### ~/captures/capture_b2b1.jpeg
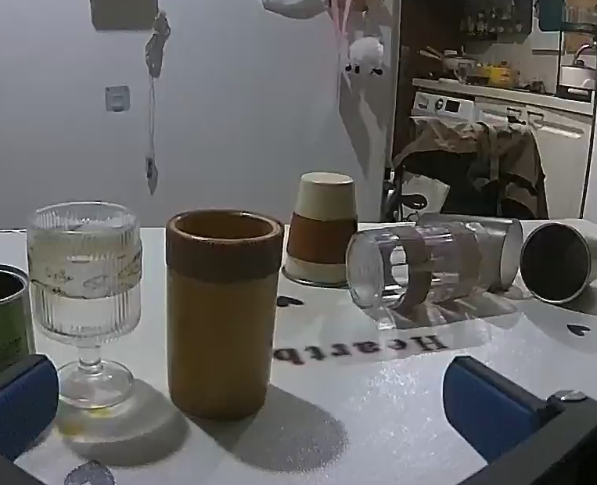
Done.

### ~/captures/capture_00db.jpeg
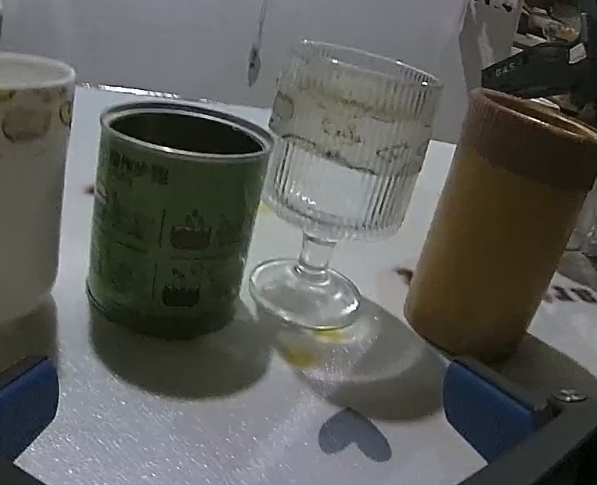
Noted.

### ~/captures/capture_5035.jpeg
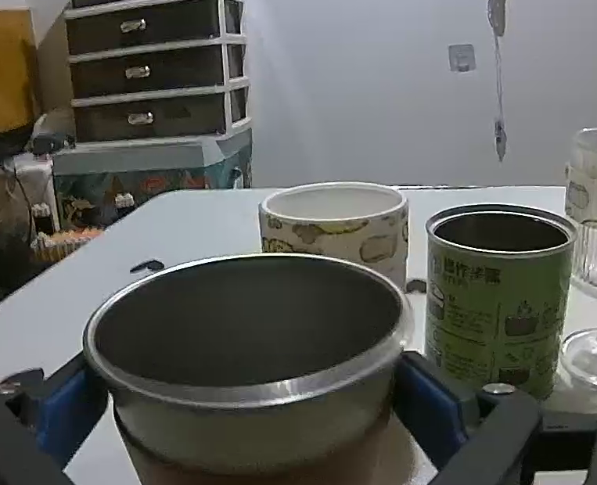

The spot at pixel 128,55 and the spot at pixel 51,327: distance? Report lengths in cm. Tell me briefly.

That's roughly 81.9 centimetres.

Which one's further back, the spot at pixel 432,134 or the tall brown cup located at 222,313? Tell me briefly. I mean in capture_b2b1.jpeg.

The spot at pixel 432,134 is deeper.

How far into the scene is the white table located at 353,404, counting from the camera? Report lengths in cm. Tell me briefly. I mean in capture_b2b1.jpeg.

Maybe 38.9 centimetres.

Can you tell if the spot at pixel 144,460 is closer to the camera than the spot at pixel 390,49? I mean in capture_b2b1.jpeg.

Yep.

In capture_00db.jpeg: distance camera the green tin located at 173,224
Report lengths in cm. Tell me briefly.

Approximately 22.3 centimetres.

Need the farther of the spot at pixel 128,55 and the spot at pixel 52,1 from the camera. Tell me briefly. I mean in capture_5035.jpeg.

The spot at pixel 52,1 is deeper.

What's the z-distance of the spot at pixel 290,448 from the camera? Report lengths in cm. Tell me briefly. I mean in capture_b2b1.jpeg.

About 33.8 centimetres.

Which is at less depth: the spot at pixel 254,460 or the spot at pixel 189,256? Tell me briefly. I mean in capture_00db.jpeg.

That's the spot at pixel 254,460.

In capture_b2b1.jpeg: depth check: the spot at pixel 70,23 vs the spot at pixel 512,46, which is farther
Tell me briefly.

That would be the spot at pixel 512,46.

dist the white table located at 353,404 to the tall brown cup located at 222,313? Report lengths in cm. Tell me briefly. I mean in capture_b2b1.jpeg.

It comes to 11.8 centimetres.

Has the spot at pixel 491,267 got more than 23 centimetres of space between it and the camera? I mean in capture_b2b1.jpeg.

Yep.

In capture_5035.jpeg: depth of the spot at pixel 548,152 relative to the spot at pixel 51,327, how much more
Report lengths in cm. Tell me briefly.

About 81.7 centimetres further away.

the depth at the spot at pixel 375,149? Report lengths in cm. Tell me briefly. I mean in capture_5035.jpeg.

126.8 centimetres, roughly.

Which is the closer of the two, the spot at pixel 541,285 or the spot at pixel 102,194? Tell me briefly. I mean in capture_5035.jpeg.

The closer one is the spot at pixel 541,285.

